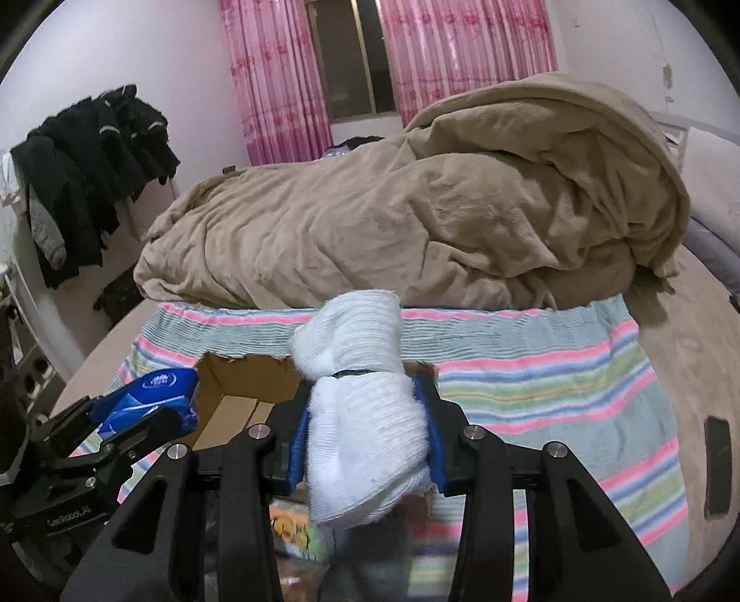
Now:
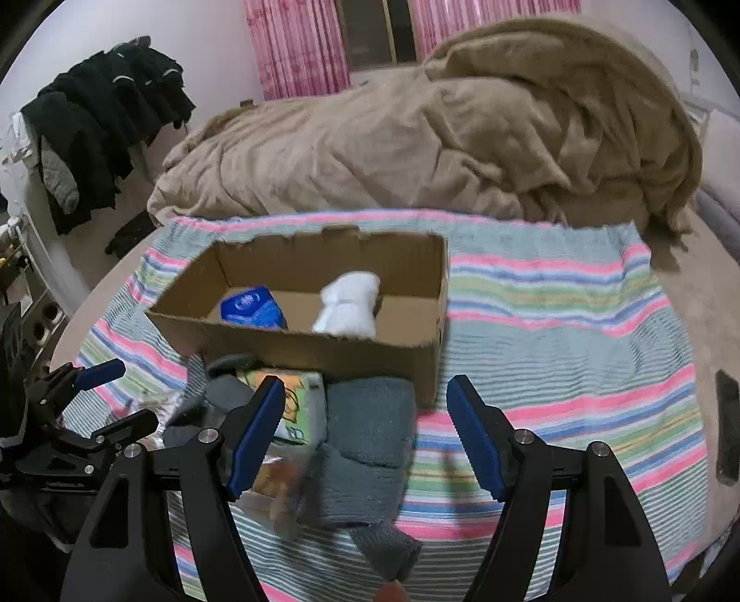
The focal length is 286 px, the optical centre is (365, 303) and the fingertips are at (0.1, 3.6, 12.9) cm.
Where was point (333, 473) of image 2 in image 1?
[344, 586]
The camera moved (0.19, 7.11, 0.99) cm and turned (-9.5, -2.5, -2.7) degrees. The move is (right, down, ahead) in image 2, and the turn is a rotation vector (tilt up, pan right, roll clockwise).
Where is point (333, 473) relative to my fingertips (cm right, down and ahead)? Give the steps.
Same point in image 1: (344, 586)
Lens distortion: too large to triangulate
Depth by eye: about 13.6 cm
Right of the camera: about -1.8 cm
Down from the camera: about 9.3 cm
From the fingertips = (right, down, depth) - fingertips = (-1.8, 9.3, 13.6) - (0.1, 3.6, 12.9) = (-1.9, 5.7, 0.7) cm
If I closed now, would that point be between the fingertips? no
